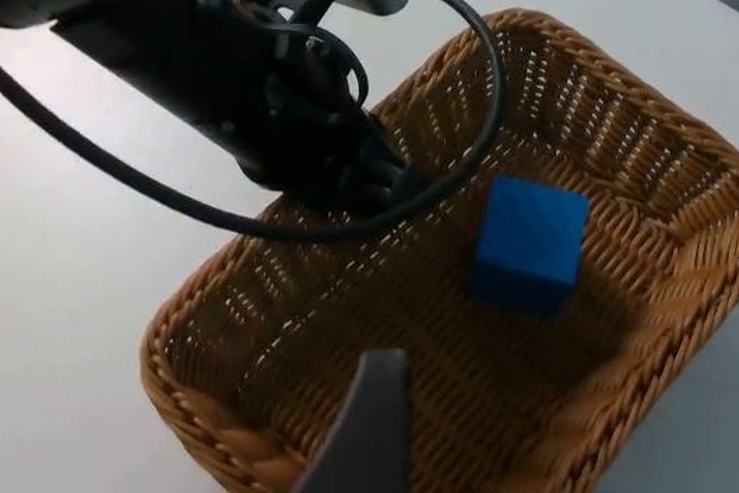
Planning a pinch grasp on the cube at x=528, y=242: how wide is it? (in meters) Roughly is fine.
0.05 m
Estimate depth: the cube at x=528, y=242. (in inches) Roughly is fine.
17 in
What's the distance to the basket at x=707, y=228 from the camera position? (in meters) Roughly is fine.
0.46 m
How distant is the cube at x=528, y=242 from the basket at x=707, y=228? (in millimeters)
111 mm
